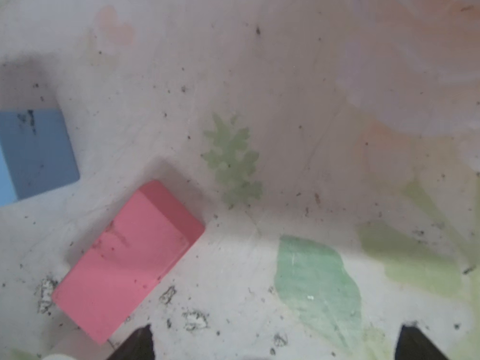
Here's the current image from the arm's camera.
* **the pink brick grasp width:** 28 mm
